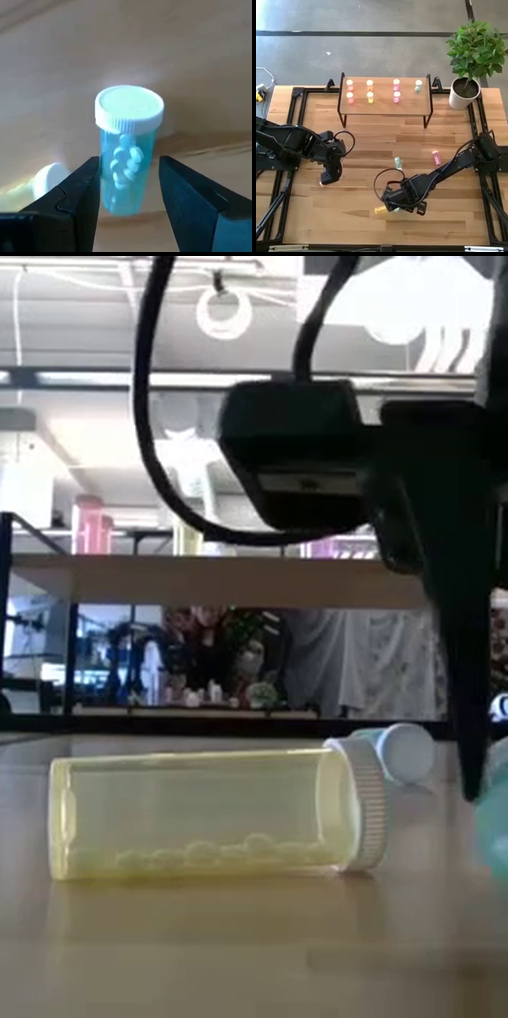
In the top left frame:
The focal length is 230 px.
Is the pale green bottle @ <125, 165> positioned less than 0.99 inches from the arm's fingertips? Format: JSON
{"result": true}

